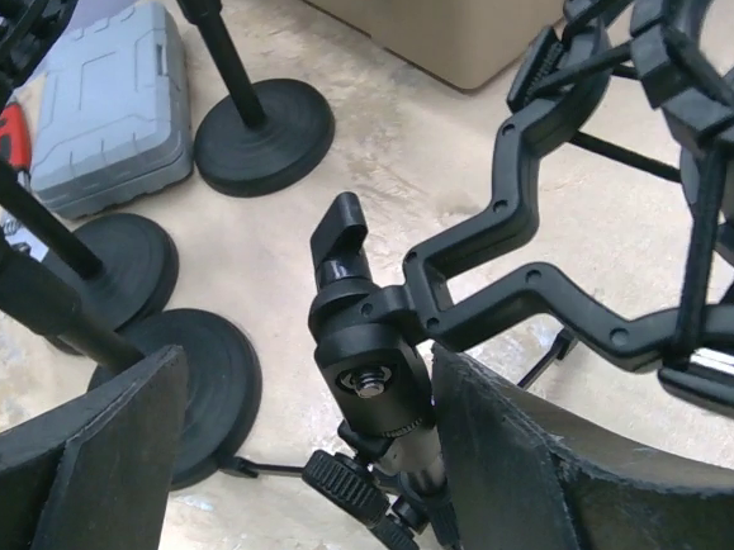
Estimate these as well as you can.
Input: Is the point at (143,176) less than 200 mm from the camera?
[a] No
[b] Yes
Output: [a] No
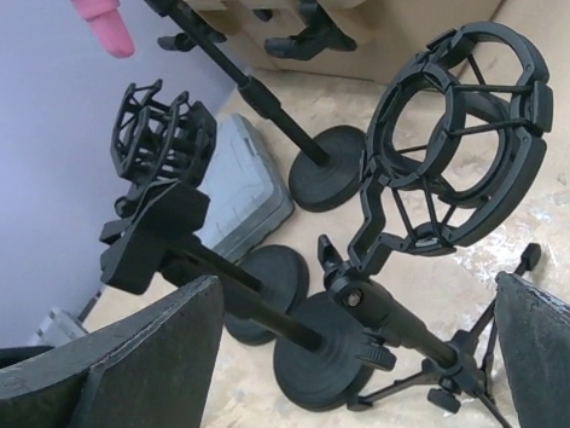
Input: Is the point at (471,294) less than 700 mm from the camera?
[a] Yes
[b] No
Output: [a] Yes
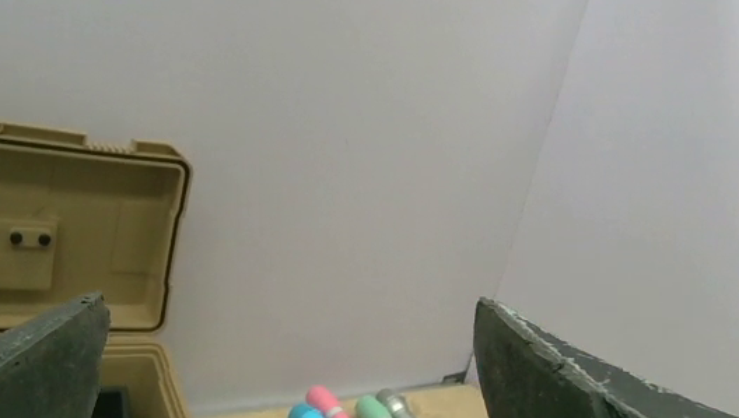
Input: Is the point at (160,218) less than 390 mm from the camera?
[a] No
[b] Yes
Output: [a] No
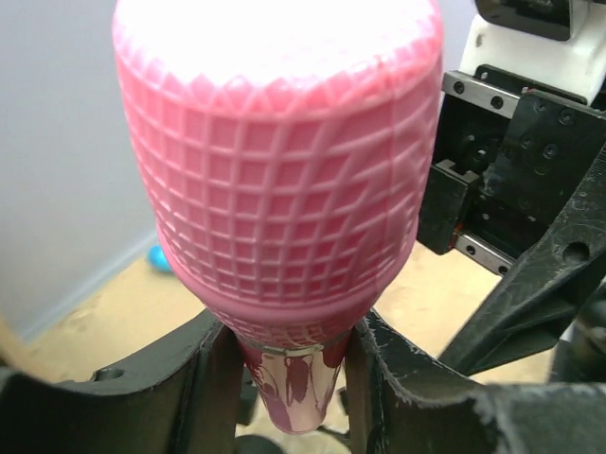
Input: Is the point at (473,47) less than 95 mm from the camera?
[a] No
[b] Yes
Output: [a] No
